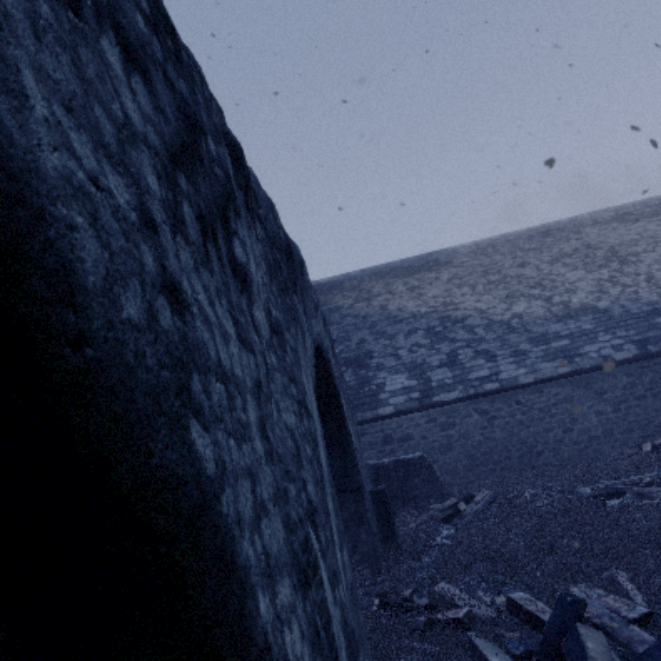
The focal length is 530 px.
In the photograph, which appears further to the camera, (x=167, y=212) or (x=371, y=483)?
(x=371, y=483)

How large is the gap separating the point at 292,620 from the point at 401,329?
1771cm

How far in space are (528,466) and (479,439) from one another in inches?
60.0

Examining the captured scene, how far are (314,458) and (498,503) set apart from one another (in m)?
9.61

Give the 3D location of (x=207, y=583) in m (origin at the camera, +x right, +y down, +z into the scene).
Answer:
(-0.21, 0.43, 0.84)

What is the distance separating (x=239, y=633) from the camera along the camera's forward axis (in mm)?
899

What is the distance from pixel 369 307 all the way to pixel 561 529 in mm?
13180

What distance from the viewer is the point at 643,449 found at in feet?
44.4

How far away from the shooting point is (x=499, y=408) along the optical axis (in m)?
15.7

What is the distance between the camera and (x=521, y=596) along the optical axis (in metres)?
4.97

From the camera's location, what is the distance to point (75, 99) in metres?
0.95

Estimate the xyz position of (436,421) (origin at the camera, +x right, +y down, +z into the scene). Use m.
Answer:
(3.01, 2.72, 15.57)

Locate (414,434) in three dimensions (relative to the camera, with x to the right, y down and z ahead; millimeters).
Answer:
(2395, 3108, 15486)

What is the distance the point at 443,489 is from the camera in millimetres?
12705

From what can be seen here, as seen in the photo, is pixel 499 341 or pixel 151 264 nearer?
pixel 151 264

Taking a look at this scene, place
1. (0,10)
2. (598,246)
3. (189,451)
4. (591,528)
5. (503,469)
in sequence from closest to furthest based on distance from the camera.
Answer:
(0,10), (189,451), (591,528), (503,469), (598,246)

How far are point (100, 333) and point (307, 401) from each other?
3.09 m

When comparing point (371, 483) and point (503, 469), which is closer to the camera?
point (371, 483)

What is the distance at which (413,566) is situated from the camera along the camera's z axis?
8.53 meters

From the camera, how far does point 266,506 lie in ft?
4.89

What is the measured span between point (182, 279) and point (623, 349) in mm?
17156

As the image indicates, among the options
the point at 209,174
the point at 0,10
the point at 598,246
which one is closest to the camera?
the point at 0,10

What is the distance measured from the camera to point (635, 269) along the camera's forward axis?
19.5 m
